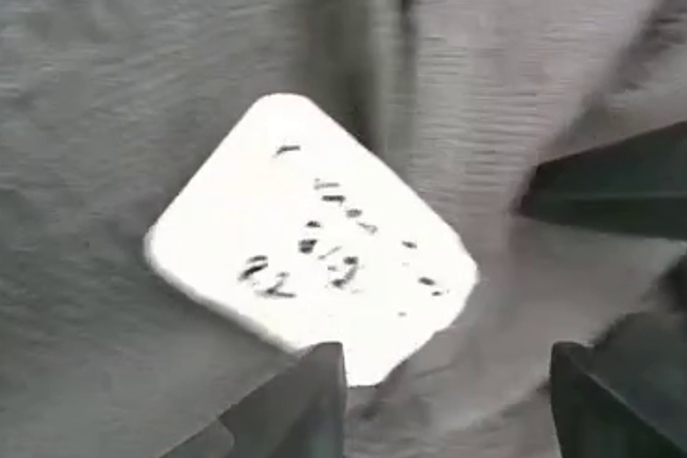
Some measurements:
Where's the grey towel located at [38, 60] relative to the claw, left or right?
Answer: left
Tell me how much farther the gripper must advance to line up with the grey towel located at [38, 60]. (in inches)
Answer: 0.6 inches
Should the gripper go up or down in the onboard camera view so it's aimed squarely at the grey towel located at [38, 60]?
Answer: up
